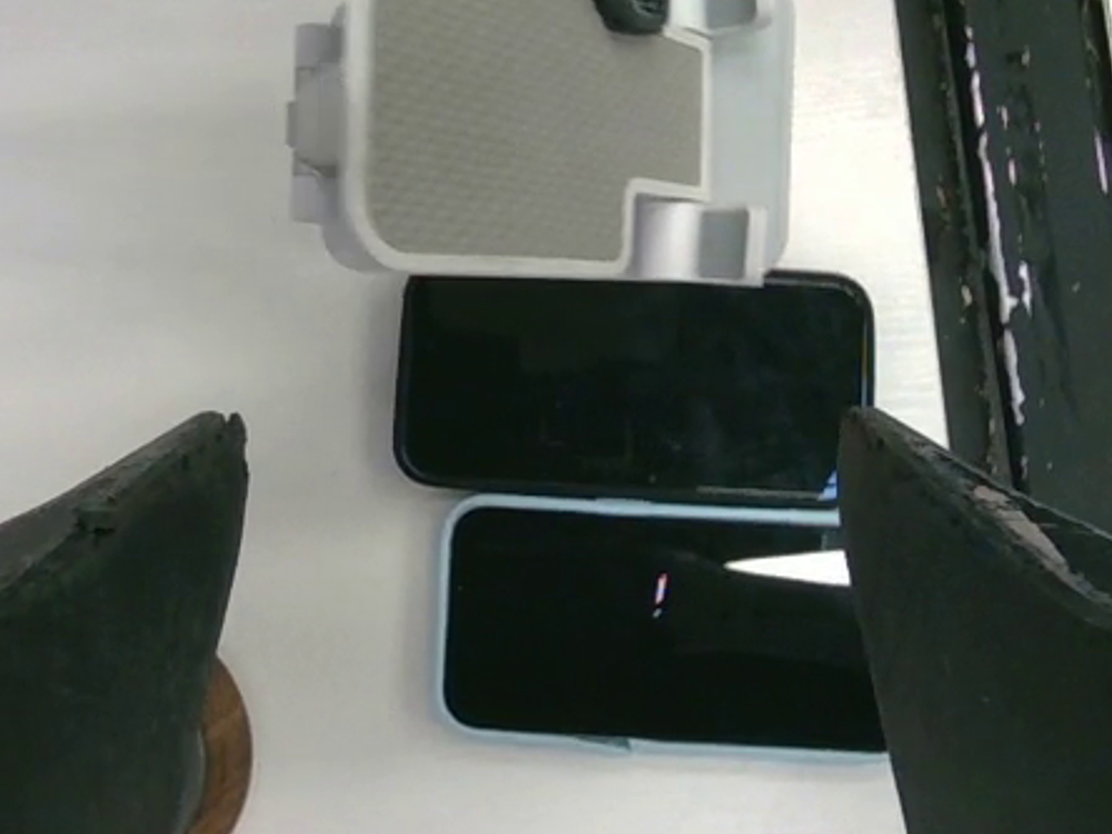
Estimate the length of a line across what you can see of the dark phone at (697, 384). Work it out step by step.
Physical span: about 15.0 cm
Endpoints: (399, 381), (870, 386)
Apparent span = sqrt((870 - 399)^2 + (386 - 381)^2) = 471 px
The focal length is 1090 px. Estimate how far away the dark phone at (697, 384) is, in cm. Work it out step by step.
Depth = focal length * physical span / apparent span = 1090 * 15.0 / 471 = 34.7 cm
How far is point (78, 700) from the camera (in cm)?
9.5
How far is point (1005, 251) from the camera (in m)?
0.35
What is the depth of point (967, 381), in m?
0.35
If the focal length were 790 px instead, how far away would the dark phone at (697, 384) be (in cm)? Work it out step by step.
Depth = focal length * physical span / apparent span = 790 * 15.0 / 471 = 25.2 cm
